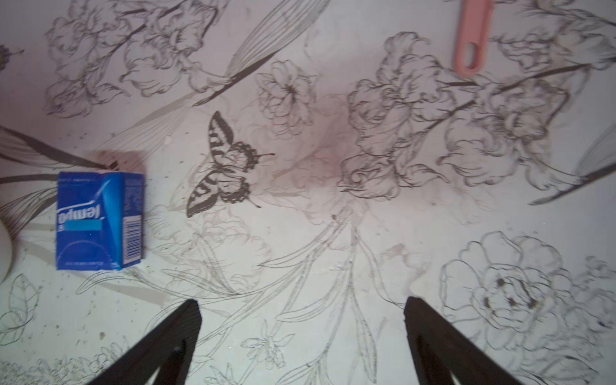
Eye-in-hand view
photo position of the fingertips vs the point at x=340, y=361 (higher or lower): Higher.
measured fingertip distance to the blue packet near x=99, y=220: 18 cm.
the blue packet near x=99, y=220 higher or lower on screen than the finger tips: Higher.
